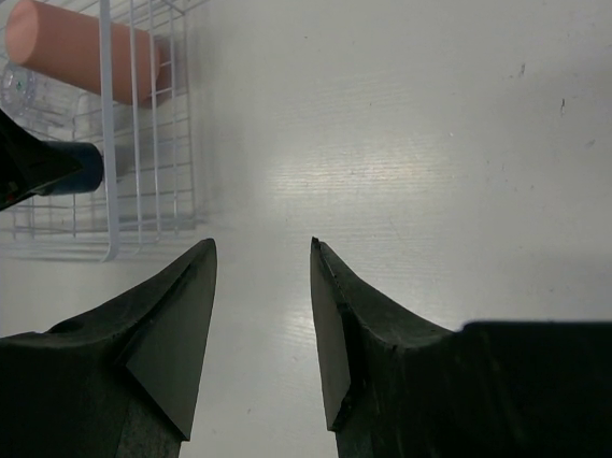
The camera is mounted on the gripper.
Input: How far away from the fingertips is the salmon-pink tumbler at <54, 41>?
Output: 340 millimetres
